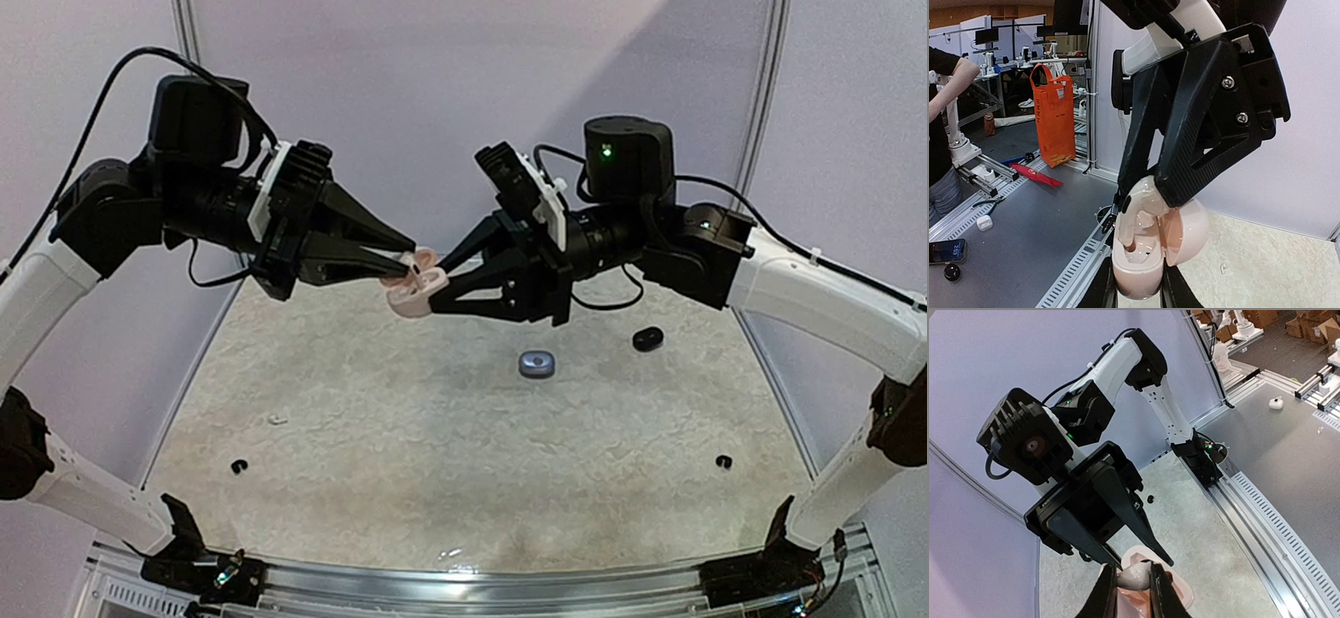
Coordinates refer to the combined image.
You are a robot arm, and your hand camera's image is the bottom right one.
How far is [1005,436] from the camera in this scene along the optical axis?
9.6cm

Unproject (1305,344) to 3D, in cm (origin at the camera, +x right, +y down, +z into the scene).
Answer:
(218.1, -145.8, 187.5)

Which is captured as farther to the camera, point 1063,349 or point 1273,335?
point 1273,335

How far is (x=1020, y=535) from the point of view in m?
0.85

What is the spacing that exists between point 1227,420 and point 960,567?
3.482 ft

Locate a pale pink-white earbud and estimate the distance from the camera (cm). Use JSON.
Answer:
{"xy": [1134, 577], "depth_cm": 9.0}

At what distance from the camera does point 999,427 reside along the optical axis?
100mm

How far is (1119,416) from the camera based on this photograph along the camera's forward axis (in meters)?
0.77

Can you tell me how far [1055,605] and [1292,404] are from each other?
108.4 centimetres

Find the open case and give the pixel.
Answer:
(1179, 592)

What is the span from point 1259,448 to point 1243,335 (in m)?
0.88

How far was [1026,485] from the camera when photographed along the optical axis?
0.83 m

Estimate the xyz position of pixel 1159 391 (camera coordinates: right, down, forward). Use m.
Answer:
(0.061, -0.156, 0.475)

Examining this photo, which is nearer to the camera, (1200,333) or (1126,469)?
(1126,469)

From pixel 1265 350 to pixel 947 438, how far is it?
10.646 ft

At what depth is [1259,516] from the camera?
0.47 metres

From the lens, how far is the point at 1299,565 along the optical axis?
1.114 feet

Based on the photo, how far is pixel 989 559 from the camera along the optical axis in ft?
2.03

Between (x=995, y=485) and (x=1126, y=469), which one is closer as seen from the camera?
(x=1126, y=469)
